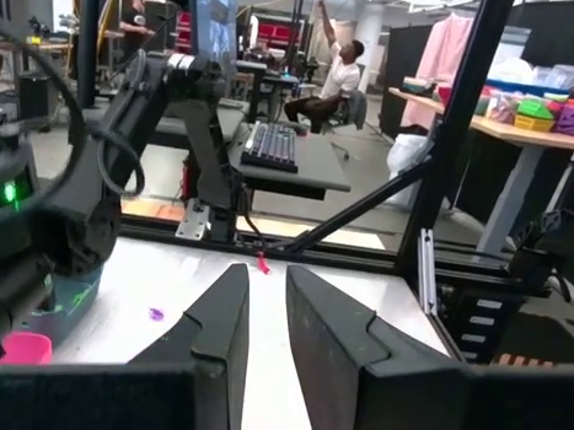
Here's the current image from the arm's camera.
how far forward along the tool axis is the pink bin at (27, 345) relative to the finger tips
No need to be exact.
241mm
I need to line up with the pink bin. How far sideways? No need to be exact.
223mm left
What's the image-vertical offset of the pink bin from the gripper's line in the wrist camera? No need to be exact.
214mm down
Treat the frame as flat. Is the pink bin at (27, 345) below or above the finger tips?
below
